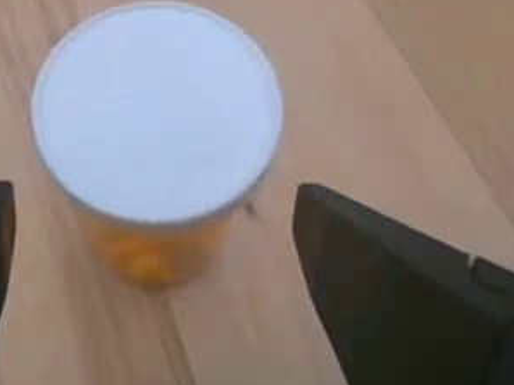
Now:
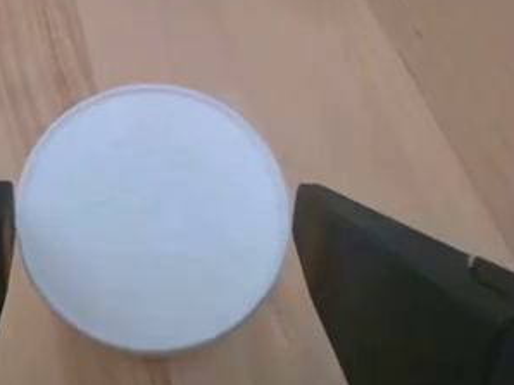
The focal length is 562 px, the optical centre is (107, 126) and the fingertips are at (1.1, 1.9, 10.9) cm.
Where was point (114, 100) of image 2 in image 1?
[108, 21]
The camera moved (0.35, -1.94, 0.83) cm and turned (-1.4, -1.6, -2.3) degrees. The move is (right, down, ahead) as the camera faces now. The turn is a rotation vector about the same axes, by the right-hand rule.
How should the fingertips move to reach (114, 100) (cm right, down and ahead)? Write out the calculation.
Same point in image 1: (108, 21)
Lens distortion: small
Without the rotation = (108, 21) rotated by (1.4, 1.6, 2.3) degrees = (128, 7)
Shift in y = 7 - 100 = -93 px
Pixels from centre = 7 - 126 = -119 px
Depth = (focal length × move down - pixels from centre × move ahead) / shift = (562 × (-1.94) - (-119) × 0.83) / (-93) = (-1090.28 - (-98.77)) / (-93) = -991.51 / (-93) = 10.7 cm
Right of the camera = (x - centre x) × depth / focal length = (114 - 107) × 10.7 / 562 = 0.1 cm
Down from the camera = (y - centre y) × depth / focal length = (100 - 126) × 10.7 / 562 = -0.5 cm
From the fingertips = (right, down, depth) - fingertips = (0.1, -0.5, 10.7) - (1.1, 1.9, 10.9) = (-1.0, -2.4, -0.2) cm
Is that point where the fingertips would close? no
